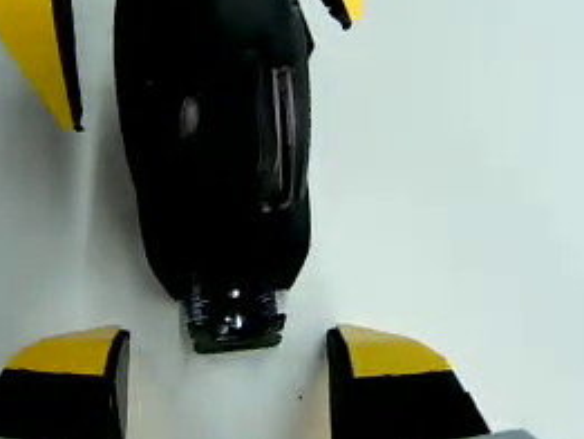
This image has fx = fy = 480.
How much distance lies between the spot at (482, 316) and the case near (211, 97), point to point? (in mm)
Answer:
About 110 millimeters.
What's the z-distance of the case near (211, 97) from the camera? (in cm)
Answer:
About 9.6 centimeters.
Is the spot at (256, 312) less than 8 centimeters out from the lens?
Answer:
Nope.
